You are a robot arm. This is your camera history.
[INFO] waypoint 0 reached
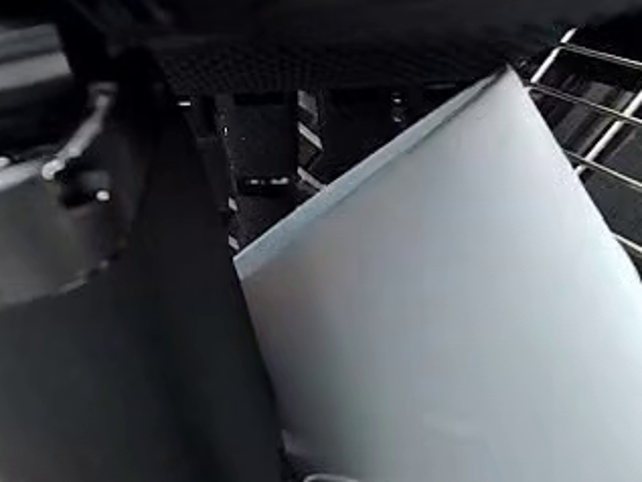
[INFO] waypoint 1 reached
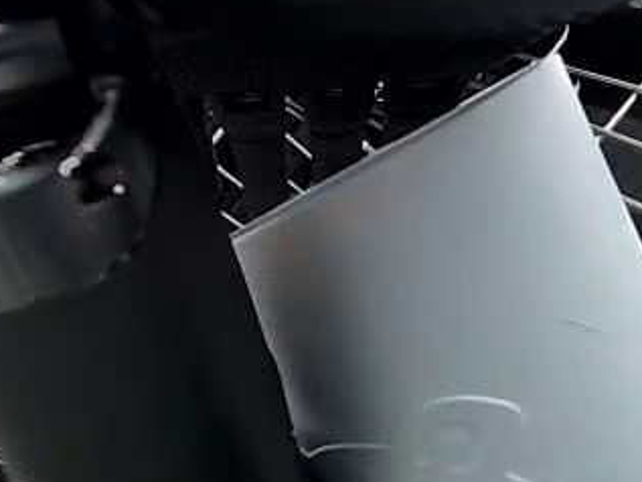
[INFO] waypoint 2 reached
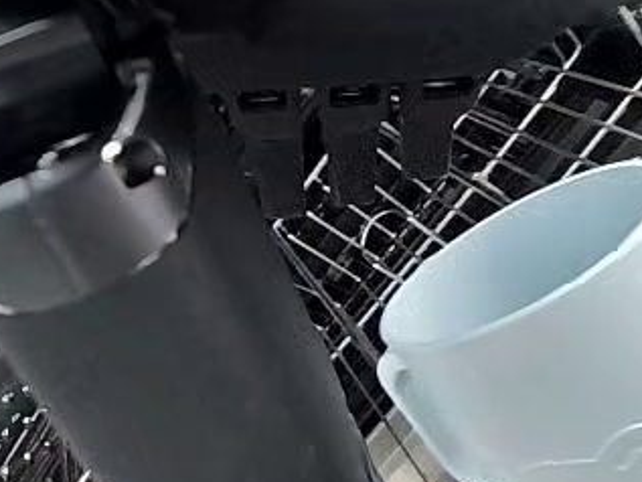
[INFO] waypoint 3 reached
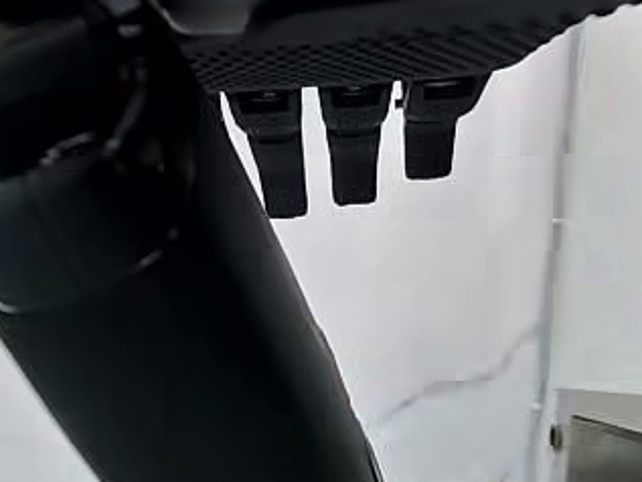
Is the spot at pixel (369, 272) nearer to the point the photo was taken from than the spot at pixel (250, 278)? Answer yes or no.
no
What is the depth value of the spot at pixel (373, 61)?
about 7.6 cm
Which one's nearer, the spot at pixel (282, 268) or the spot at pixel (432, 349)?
the spot at pixel (282, 268)
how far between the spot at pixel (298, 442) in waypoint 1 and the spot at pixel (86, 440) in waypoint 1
about 3.5 cm
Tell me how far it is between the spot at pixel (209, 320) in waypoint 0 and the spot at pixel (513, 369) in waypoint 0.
about 4.2 cm
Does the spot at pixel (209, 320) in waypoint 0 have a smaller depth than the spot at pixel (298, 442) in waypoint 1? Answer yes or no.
yes
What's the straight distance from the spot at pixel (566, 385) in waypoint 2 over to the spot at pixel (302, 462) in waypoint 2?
about 6.8 cm
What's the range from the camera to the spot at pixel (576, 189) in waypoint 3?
about 57.2 cm
